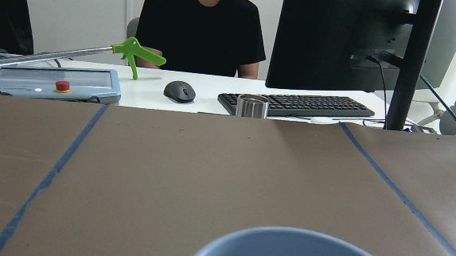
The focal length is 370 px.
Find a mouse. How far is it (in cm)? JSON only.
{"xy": [179, 91], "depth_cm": 98.1}
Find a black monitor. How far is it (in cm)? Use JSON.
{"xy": [345, 16], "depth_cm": 67.8}
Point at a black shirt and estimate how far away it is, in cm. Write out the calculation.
Location: (200, 39)
Opposite edges: (139, 20), (261, 33)
Apparent size = √((261 − 139)² + (33 − 20)²) = 123 px
Actual size ≈ 47.1 cm
Depth = focal length × actual size ÷ apparent size = 370 × 47.1 ÷ 123 = 141.7 cm
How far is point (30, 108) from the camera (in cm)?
53.8
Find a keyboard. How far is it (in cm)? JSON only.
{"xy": [282, 105], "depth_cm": 100.7}
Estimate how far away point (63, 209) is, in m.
0.336
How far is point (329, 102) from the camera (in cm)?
109.6
